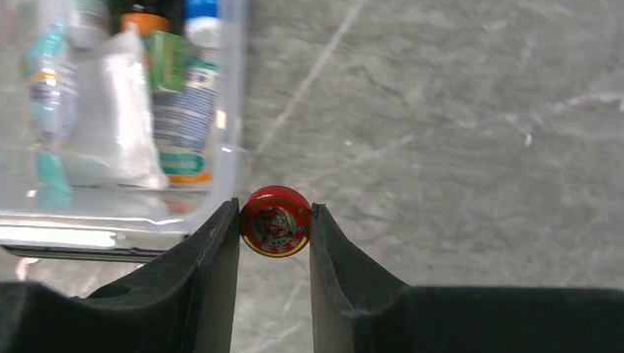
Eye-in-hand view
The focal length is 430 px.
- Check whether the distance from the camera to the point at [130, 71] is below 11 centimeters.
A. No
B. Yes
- A. No
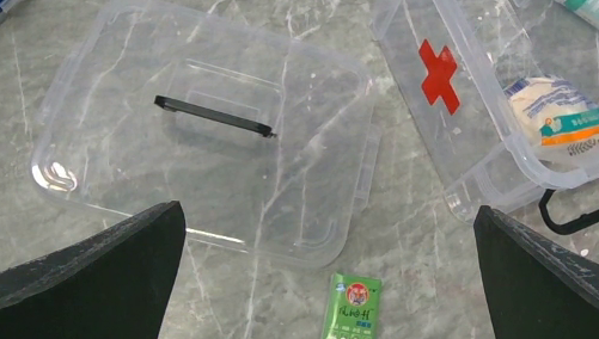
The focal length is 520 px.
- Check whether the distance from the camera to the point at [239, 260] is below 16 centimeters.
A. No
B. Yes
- A. No
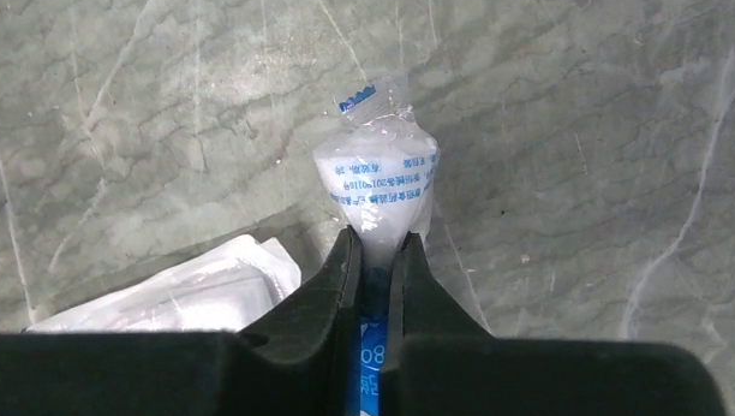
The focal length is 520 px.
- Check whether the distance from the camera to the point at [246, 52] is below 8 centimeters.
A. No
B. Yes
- A. No
